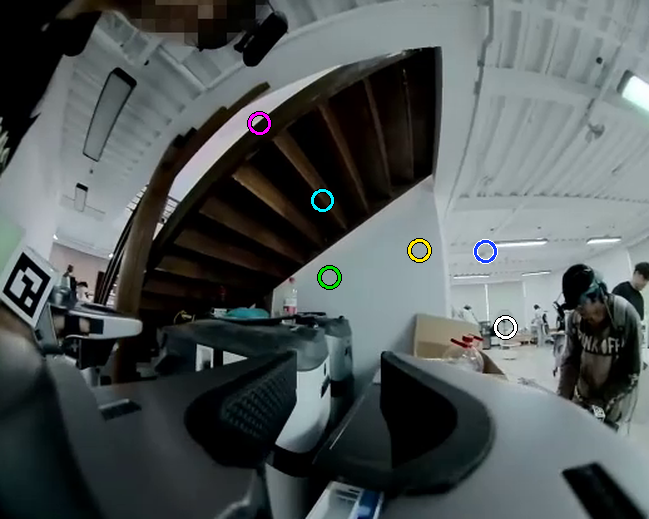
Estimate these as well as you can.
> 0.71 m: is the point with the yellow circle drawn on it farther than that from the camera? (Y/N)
Y
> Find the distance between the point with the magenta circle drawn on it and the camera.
0.82 m
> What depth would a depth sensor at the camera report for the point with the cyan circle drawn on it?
1.33 m
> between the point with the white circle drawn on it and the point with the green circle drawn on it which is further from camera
the point with the white circle drawn on it
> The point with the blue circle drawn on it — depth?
3.16 m
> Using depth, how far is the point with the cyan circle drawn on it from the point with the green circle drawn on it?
0.79 m
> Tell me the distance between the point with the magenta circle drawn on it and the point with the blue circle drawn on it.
4.37 m
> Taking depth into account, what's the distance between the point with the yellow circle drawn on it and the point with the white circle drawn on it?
6.59 m
